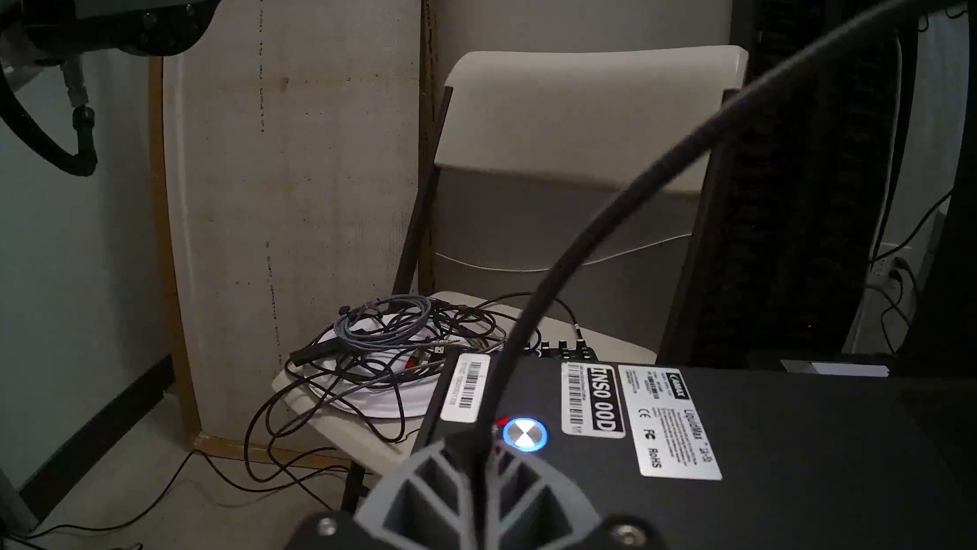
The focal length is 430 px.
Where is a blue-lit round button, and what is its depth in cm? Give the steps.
Pixel: (525, 432)
Opposite edges: (505, 423), (545, 443)
Apparent span = sqrt((545 - 505)**2 + (443 - 423)**2) = 45 px
Actual span ~ 1.8 cm
Depth = focal length * actual span / apparent span = 430 * 1.8 / 45 = 17.2 cm
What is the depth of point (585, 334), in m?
0.680
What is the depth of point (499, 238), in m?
1.041
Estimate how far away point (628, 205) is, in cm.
7.9
